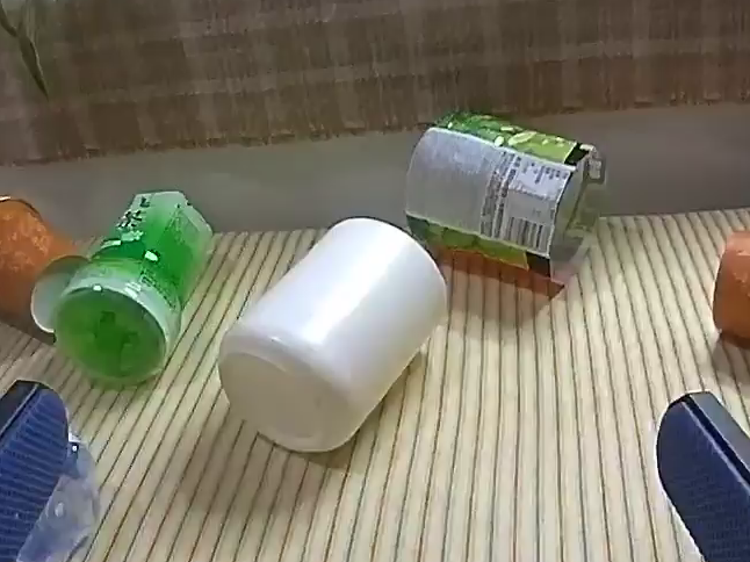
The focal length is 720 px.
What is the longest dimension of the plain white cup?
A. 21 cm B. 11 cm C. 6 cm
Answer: B.
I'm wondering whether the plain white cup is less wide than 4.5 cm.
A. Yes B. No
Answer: B.
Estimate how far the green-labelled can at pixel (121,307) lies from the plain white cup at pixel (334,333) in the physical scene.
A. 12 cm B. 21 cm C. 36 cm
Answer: A.
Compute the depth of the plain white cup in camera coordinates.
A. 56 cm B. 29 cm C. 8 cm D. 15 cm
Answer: B.
